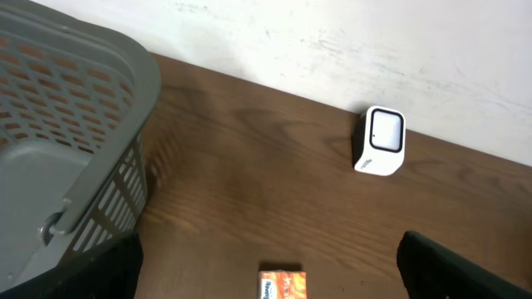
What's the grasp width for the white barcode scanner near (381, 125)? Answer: 10.0 cm.
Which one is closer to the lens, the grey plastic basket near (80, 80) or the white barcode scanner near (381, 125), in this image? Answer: The grey plastic basket.
